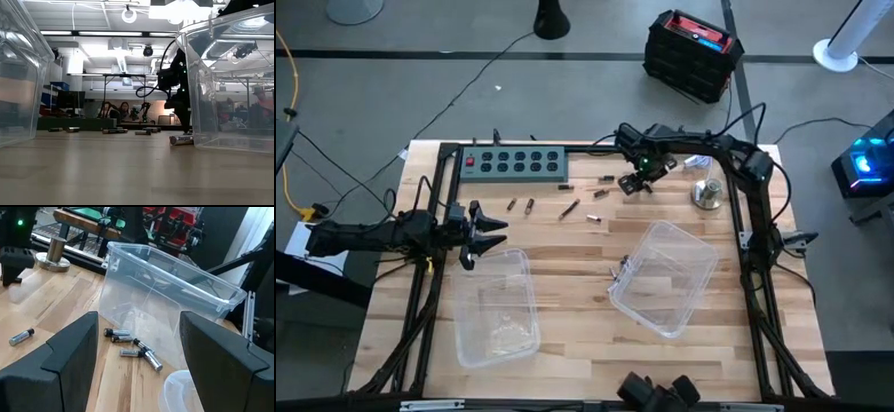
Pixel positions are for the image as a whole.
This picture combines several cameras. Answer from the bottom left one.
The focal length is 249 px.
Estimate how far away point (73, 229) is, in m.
2.077
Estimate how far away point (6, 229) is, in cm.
44.7
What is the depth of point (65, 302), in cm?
52.4
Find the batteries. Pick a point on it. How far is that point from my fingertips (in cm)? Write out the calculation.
Where the fingertips would meet: pixel (143, 323), depth ≈ 11.0 cm
Batteries: pixel (21, 336), depth ≈ 36.6 cm
Forward = object depth − fingertip depth = 36.6 − 11.0 = 25.6 cm
Right of the fingertips ≈ -15.7 cm
Down from the fingertips ≈ 6.5 cm
Distance = √(forward² + right² + down²) = √(25.6² + (-15.7)² + 6.5²) = 30.7 cm
